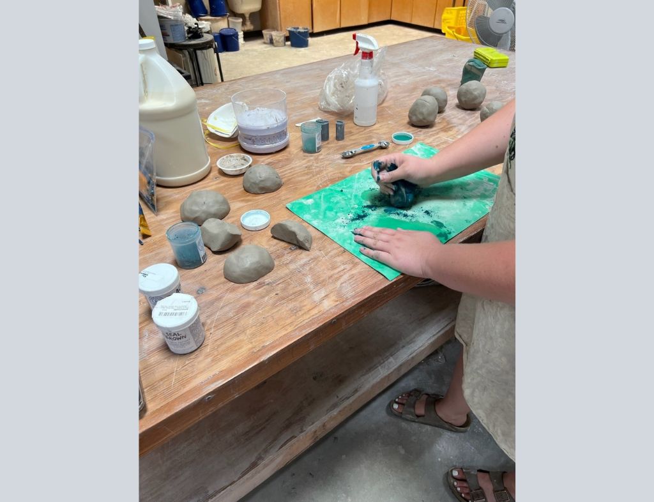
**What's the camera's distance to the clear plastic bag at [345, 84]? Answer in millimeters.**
1310 mm

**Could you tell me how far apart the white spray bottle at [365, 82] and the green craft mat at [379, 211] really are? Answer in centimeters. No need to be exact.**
42 cm

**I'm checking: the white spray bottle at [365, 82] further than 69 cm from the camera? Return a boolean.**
true

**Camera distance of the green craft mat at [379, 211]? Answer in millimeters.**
942 mm

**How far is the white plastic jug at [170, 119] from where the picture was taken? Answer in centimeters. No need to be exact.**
92 cm

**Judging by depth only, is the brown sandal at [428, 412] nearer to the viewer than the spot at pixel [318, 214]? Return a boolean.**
false

